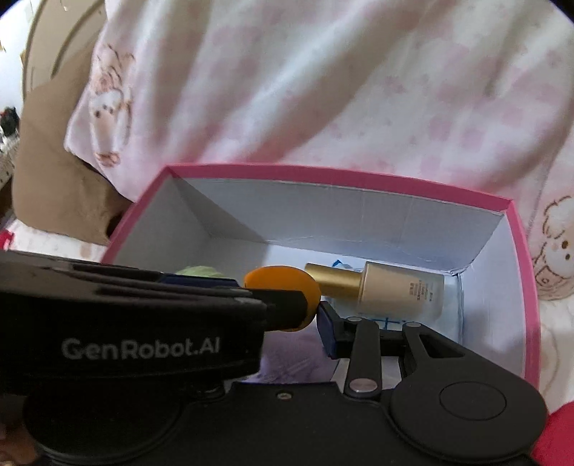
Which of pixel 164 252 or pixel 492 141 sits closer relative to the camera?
pixel 492 141

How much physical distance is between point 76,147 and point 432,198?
0.407 meters

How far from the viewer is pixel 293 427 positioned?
46 mm

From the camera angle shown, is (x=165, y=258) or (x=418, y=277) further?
(x=165, y=258)

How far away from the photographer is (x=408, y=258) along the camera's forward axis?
220mm

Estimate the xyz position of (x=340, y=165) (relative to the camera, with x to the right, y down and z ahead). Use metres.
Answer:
(0.044, -0.065, 0.199)

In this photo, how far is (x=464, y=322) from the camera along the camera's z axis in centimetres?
17.6

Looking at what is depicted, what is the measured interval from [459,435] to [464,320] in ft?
0.604

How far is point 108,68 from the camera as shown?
188mm

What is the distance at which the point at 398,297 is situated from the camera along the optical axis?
18.4 centimetres

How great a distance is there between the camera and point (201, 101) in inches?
7.73

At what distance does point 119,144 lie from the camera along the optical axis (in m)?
0.237

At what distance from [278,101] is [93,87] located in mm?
228

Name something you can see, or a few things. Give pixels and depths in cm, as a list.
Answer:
- sponge (283, 283): 13.9 cm

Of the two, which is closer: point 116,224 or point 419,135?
point 419,135

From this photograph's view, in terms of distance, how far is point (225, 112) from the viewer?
0.656ft

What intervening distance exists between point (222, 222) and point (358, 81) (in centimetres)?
18.6

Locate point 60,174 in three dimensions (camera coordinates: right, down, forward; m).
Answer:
(-0.362, -0.120, 0.312)
